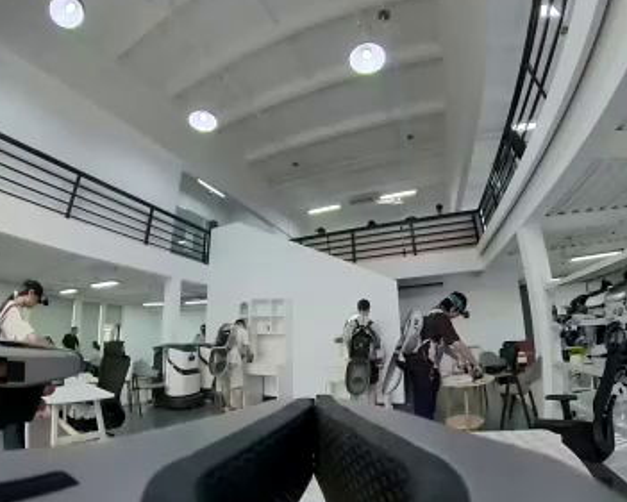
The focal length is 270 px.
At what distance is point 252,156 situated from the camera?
24.135ft

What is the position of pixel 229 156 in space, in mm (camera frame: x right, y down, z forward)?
(-2300, -2617, 7085)

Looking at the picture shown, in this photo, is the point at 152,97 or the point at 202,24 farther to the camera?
the point at 152,97

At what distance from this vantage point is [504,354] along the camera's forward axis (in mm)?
4770

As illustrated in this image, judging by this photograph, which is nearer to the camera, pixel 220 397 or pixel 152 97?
pixel 220 397

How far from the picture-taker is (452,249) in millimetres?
5408

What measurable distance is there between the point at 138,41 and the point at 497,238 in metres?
7.287

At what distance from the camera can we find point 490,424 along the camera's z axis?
249.5 cm

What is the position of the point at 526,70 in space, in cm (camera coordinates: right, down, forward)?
(217.5, -189.6, 207.6)

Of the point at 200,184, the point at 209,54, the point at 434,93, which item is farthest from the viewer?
the point at 200,184

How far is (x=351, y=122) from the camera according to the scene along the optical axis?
20.957 feet

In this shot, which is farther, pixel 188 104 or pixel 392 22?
pixel 188 104

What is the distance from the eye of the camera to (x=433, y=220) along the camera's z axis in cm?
586.1

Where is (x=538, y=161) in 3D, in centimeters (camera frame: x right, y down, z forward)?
(211.9, -87.3, 206.3)

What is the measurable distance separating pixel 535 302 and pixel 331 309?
9.798ft

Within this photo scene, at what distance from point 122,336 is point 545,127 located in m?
11.670

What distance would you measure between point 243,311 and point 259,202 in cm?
419.8

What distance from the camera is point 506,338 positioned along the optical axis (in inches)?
208.18

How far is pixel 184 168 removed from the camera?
5.816 metres

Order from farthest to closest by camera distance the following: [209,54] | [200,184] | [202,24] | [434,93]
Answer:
[200,184] > [434,93] > [209,54] > [202,24]

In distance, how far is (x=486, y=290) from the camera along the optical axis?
574.2 cm

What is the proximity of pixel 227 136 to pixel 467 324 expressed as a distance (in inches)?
297.93

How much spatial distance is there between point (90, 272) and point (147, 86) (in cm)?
415.2
